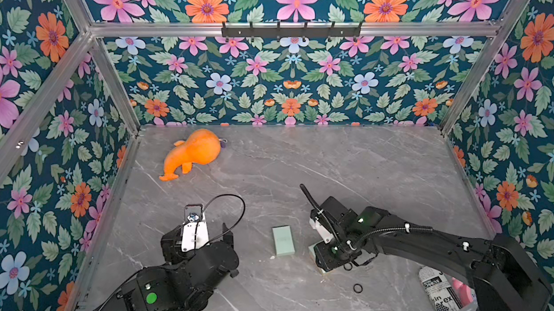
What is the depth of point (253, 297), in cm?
84.5
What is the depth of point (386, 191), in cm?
105.2
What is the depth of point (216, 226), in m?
0.974
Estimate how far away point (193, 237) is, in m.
0.599
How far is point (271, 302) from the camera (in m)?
0.843
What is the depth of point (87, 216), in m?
0.986
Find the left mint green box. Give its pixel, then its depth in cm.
(282, 237), 92.0 cm
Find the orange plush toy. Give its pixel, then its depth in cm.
(202, 147), 108.2 cm
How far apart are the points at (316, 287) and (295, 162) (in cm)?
41.9
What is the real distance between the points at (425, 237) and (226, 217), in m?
0.609
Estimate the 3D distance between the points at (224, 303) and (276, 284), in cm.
14.1
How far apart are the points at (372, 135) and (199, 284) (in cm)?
89.2
